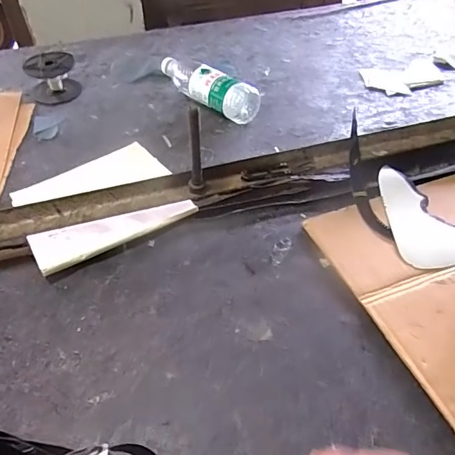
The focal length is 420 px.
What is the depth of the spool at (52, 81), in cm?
79.6
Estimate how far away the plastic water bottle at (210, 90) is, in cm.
78.2
